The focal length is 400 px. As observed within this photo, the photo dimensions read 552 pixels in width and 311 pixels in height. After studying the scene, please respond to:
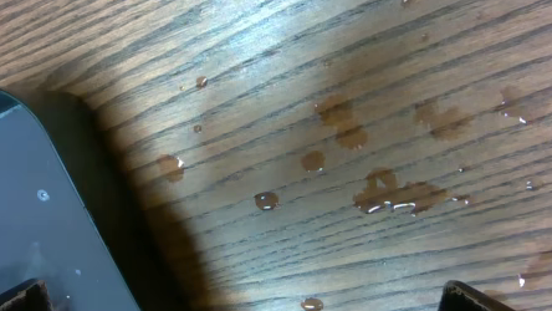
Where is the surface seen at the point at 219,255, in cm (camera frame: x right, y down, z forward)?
(-2.6, 4.6, 18.4)

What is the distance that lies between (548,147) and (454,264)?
0.058 meters

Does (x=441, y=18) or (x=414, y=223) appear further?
(x=414, y=223)

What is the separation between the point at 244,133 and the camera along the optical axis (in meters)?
0.167

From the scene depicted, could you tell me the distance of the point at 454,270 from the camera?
6.94 inches

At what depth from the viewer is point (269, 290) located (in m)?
0.187

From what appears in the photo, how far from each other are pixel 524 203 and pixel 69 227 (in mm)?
195

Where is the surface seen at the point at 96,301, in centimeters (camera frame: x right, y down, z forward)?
(-8.8, 7.2, 19.1)

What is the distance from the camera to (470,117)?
0.158m

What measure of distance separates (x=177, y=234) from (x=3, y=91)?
0.092 meters

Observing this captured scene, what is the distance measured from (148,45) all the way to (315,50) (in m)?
0.067

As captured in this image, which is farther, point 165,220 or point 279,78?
point 165,220

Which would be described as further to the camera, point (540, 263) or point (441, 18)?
point (540, 263)

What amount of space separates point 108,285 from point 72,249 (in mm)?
24

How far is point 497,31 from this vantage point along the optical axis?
14.9cm

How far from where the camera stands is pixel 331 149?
0.545ft

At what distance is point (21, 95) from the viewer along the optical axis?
135 millimetres

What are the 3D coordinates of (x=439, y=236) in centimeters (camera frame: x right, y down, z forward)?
(6.7, 3.4, 17.2)

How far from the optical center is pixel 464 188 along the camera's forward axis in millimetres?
166

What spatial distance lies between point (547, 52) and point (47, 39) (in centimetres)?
19.3

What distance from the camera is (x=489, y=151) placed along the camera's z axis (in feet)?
0.529
